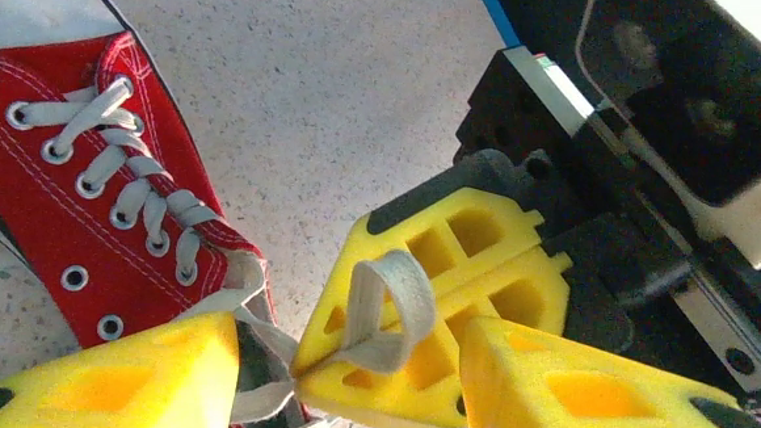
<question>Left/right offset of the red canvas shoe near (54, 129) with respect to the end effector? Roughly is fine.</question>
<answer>About 10 centimetres left, I think.</answer>
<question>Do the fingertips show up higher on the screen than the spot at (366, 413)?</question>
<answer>Yep.</answer>
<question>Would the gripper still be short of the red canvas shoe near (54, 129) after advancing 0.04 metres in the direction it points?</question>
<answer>yep</answer>
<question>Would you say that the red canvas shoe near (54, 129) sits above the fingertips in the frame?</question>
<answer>Yep.</answer>
